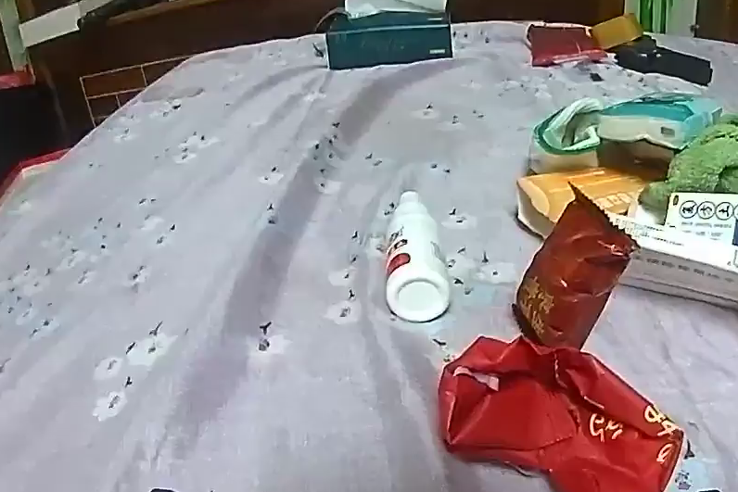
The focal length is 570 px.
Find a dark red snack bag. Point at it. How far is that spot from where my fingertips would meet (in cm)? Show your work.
Where the fingertips would meet: at (436, 478), depth: about 13.1 cm
Dark red snack bag: at (571, 277), depth: about 22.5 cm
Forward = object depth - fingertip depth = 22.5 - 13.1 = 9.4 cm
Right of the fingertips: about 5.4 cm
Down from the fingertips: about -5.6 cm
Total distance = sqrt(forward^2 + right^2 + down^2) = sqrt(9.4^2 + 5.4^2 + (-5.6)^2) = 12.2 cm
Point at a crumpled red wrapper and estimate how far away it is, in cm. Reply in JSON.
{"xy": [556, 422], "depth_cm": 19.4}
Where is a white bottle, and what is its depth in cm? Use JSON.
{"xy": [414, 258], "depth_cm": 26.4}
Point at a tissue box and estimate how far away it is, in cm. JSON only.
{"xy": [388, 31], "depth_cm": 59.0}
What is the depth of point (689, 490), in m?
0.192
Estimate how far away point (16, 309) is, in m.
0.307
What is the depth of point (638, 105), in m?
0.293
